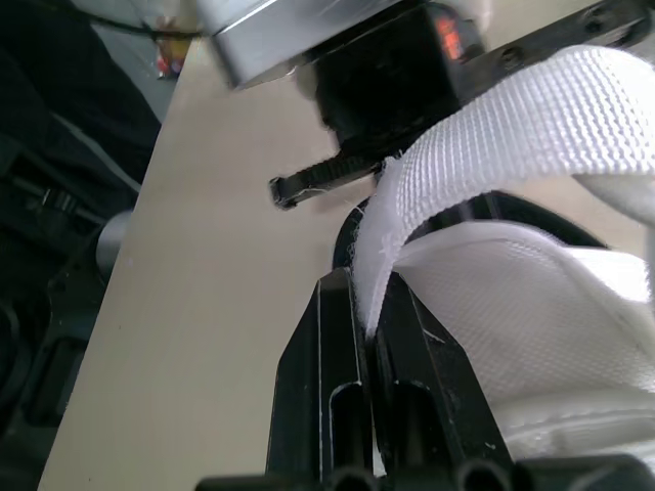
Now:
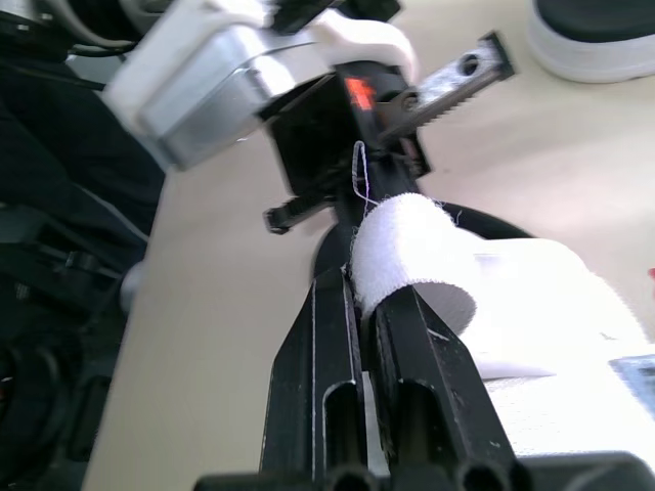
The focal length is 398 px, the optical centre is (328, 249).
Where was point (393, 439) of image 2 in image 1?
on the gripper
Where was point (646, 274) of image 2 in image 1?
out of view
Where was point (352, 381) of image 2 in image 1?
on the gripper
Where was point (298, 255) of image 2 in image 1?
[309, 230]
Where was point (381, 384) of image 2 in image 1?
on the gripper
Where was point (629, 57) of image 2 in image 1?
out of view
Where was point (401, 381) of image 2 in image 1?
on the gripper
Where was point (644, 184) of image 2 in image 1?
out of view
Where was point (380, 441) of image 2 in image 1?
on the gripper
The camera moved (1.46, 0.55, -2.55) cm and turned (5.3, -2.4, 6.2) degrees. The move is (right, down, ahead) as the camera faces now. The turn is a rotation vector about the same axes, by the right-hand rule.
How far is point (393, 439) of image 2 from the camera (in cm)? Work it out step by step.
Match in image 1: it moves with the camera, so can't triangulate
Depth ≈ 6.2 cm
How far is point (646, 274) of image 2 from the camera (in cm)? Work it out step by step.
Match in image 1: out of view, so can't triangulate
Depth ≈ 15.5 cm
